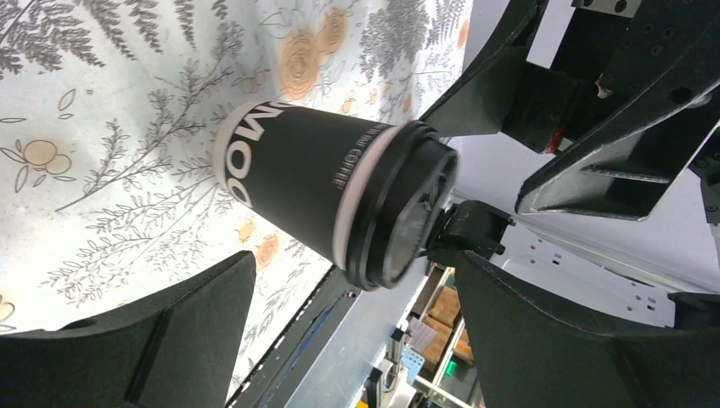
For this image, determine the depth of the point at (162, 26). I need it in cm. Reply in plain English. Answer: Depth: 15.7 centimetres.
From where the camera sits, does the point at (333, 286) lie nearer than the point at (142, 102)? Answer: Nope
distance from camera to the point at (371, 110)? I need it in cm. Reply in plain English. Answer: It's about 36.0 centimetres away.
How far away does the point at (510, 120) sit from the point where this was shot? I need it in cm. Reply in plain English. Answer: Somewhere near 25.9 centimetres.
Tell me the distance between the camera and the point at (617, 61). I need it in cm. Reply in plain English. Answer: The point at (617, 61) sits about 19.4 centimetres away.
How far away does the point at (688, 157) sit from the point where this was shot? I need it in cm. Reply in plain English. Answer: I'd estimate 16.9 centimetres.
